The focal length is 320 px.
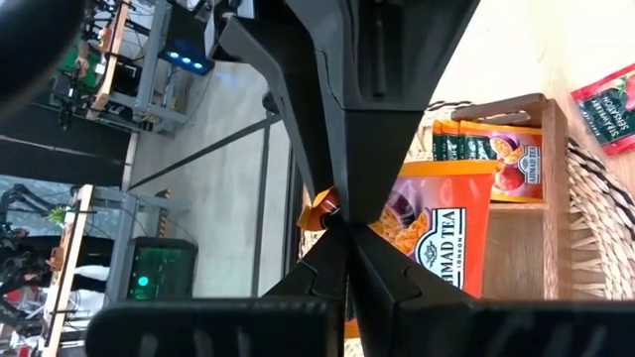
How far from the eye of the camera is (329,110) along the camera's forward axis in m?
0.088

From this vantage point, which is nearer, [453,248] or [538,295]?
[453,248]

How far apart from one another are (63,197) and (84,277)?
69.2 cm

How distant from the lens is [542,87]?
0.294m

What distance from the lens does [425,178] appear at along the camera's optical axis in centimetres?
10.7

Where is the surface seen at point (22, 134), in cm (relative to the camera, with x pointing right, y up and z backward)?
(-304.6, 48.4, -326.4)

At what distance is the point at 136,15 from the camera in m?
3.193

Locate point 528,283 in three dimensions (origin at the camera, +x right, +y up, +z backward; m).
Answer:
(0.170, -0.083, -0.259)

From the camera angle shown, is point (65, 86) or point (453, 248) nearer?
point (453, 248)

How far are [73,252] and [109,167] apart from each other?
1.688 meters

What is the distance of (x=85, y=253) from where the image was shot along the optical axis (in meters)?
2.483

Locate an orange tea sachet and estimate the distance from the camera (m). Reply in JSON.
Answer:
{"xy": [437, 233], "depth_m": 0.108}

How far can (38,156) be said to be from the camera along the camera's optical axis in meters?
3.338

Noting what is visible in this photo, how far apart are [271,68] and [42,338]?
3.322 meters

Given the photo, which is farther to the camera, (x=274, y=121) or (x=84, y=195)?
(x=84, y=195)

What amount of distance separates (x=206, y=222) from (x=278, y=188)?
101.6cm

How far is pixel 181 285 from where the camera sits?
2633 millimetres

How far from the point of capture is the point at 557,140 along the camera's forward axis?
0.232 meters
